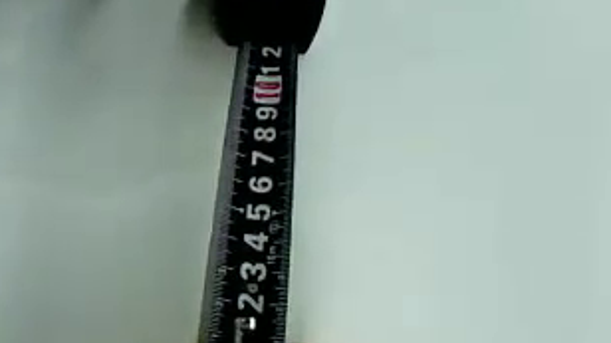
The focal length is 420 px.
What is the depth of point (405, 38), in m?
0.19
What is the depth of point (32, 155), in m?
0.16
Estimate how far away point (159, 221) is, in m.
0.15
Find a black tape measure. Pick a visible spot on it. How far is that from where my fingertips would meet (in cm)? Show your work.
Where the fingertips would meet: at (264, 340), depth: about 12.5 cm
Black tape measure: at (246, 286), depth: about 11.9 cm
Forward = object depth - fingertip depth = 11.9 - 12.5 = -0.6 cm
Right of the fingertips: about -0.6 cm
Down from the fingertips: about -2.1 cm
Distance = sqrt(forward^2 + right^2 + down^2) = sqrt((-0.6)^2 + (-0.6)^2 + (-2.1)^2) = 2.3 cm
